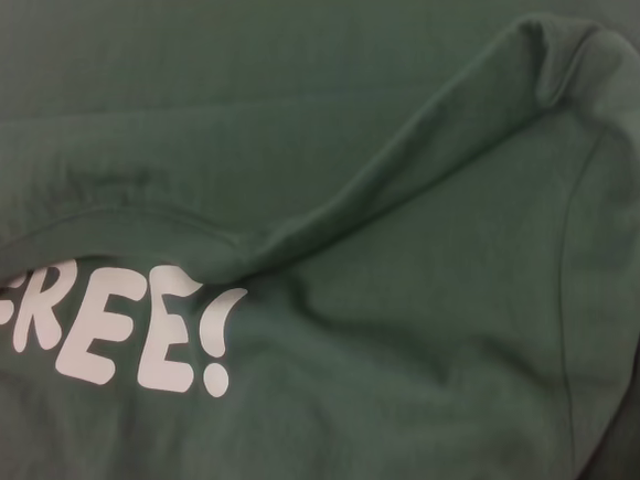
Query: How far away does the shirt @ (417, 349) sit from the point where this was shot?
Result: I'd estimate 0.238m.
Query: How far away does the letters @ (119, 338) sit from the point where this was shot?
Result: I'd estimate 0.304m.
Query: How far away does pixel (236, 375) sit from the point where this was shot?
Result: I'd estimate 0.267m.
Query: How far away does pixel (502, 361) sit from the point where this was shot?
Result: I'd estimate 0.222m.
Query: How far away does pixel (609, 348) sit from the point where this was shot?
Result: I'd estimate 0.213m.
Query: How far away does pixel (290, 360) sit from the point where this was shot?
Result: I'd estimate 0.259m.
